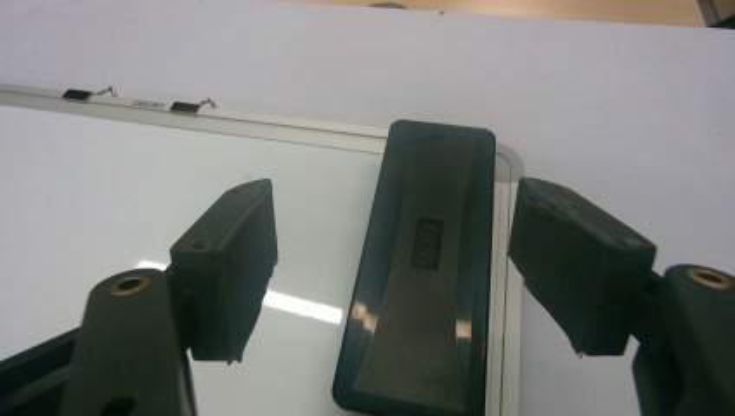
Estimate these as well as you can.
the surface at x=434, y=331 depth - 0.131 m.
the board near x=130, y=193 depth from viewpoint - 0.207 m.
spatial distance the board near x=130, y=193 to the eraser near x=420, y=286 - 0.169 m.
